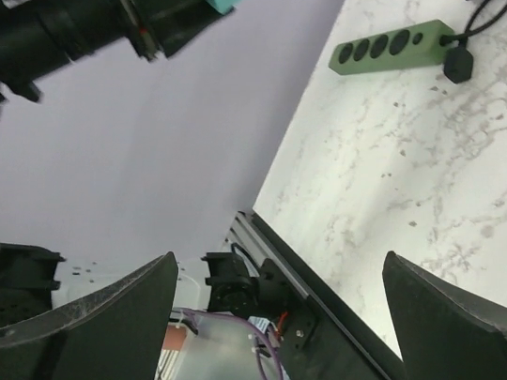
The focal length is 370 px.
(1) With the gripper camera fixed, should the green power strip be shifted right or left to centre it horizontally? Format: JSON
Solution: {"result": "left"}
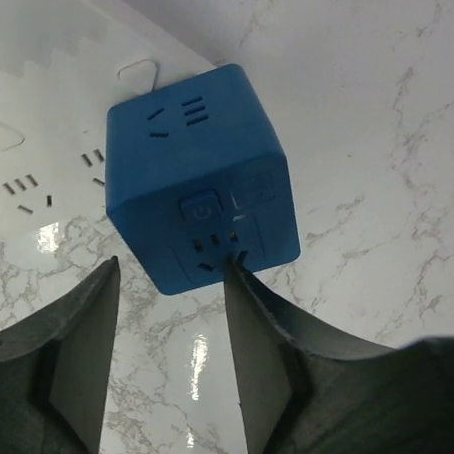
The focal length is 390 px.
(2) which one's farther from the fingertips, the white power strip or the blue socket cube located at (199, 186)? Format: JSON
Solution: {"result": "white power strip"}
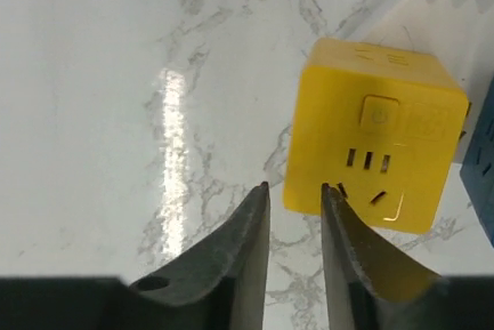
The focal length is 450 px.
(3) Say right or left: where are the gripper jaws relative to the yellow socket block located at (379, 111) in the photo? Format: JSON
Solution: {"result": "left"}
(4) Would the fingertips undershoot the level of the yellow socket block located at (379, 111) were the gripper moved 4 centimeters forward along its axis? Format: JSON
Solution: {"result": false}
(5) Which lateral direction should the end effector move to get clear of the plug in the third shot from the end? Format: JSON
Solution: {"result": "left"}
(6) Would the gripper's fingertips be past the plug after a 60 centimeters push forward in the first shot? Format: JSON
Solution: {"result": true}
